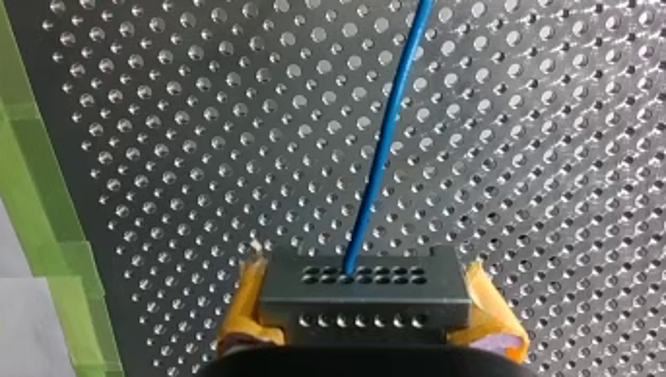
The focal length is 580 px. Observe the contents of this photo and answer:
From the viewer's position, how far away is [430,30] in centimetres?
36.5

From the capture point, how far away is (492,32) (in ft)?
1.188

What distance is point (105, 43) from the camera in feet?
1.257

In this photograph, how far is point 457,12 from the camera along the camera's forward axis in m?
0.360

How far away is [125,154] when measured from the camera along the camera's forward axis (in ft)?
1.342

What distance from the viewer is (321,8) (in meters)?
0.365

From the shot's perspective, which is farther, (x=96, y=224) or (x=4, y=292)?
(x=4, y=292)

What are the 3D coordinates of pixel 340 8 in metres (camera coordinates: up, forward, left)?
(0.111, 0.364, -0.005)

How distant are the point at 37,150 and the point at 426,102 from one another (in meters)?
0.267

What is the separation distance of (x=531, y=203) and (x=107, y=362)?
13.76 inches

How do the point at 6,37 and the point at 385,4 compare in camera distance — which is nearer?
the point at 385,4

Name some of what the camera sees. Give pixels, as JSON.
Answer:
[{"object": "blue cable", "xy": [389, 127]}, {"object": "grey connector", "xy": [369, 278]}]

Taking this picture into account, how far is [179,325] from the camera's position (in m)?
0.456

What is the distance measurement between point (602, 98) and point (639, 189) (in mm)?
71

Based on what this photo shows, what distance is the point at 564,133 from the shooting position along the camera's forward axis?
381 mm

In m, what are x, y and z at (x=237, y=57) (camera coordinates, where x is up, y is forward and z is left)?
(0.084, 0.380, 0.061)

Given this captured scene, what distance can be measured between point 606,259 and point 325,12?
10.22 inches
